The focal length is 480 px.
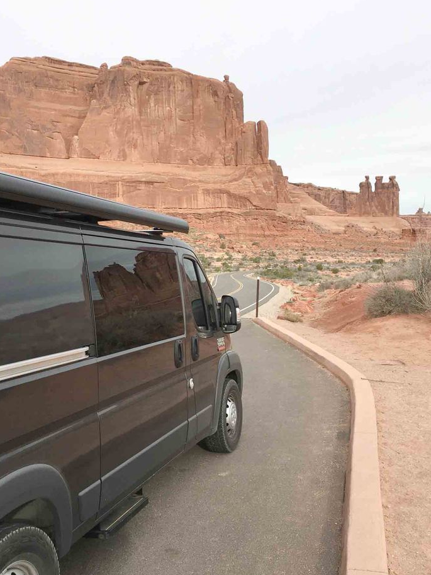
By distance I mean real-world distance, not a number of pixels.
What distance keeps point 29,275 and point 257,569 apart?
2.26 meters

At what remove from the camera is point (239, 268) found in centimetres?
4440

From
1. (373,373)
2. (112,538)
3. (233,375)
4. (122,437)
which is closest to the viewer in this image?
(122,437)

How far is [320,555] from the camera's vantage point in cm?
312

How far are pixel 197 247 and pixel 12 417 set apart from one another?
208 feet

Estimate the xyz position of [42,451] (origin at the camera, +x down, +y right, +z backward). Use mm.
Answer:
(753, -795, -2185)

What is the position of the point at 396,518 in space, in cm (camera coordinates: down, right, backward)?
(165, 129, -343)

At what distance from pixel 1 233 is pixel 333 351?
27.4 ft

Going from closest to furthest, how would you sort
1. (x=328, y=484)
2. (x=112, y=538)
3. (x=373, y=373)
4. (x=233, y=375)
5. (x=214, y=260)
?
(x=112, y=538) < (x=328, y=484) < (x=233, y=375) < (x=373, y=373) < (x=214, y=260)

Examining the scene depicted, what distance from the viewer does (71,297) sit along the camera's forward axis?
245 cm

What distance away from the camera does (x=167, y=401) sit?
3.37 m

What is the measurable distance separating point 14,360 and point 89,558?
5.85 ft

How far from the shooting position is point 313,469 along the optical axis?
14.5ft

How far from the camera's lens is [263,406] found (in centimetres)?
640

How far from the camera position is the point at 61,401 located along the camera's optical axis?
230 cm

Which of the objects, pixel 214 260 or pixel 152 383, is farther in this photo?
pixel 214 260

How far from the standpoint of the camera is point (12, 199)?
2221mm

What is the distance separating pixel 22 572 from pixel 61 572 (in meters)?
1.03

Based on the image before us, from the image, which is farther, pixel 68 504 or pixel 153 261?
pixel 153 261

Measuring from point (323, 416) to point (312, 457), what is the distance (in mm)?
1230

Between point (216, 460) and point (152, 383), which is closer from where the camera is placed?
point (152, 383)

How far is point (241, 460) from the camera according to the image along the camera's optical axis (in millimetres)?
4661

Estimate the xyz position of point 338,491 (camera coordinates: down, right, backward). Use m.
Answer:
(1.71, 1.03, -4.02)
